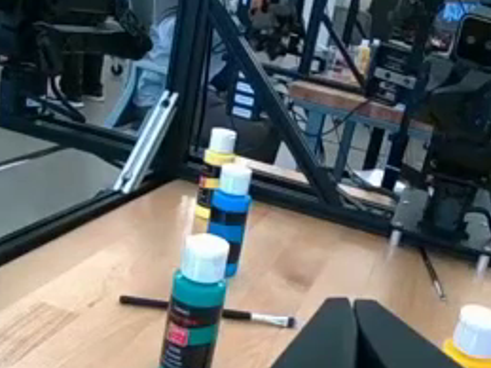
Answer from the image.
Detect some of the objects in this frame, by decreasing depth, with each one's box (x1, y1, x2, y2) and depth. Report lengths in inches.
yellow paint bottle: [195, 127, 237, 222], 26.3 in
blue paint bottle: [209, 163, 252, 277], 21.2 in

